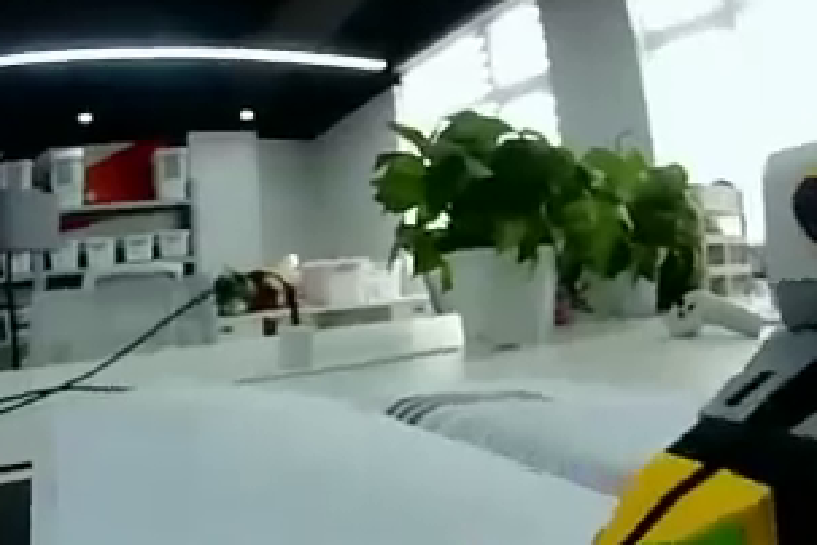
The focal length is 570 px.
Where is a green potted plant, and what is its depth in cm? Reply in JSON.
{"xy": [481, 190], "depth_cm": 70.3}
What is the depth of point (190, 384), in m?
0.613
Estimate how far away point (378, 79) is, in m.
4.573
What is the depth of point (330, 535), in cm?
18.7
